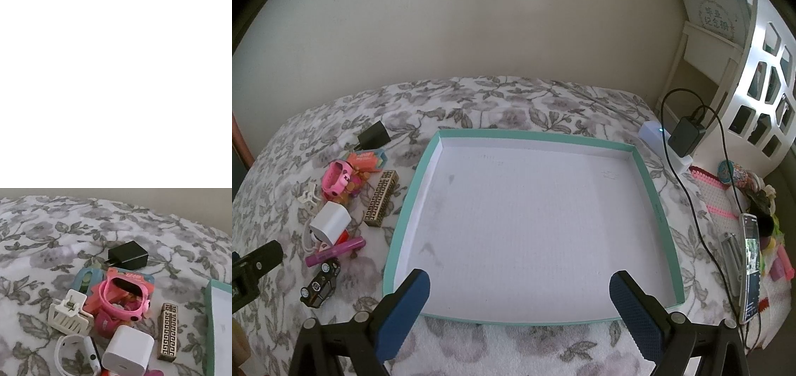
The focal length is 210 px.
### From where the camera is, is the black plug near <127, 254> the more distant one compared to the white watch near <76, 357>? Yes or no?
yes

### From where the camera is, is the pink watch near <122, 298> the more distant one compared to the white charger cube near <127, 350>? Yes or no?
yes

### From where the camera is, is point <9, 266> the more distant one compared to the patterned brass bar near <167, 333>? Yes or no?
yes

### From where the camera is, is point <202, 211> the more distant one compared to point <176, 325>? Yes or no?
yes

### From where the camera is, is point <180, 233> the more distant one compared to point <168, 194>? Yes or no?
no

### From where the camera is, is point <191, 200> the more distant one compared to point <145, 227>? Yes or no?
yes

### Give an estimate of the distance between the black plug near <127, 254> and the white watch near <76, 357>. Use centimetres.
17.9 cm

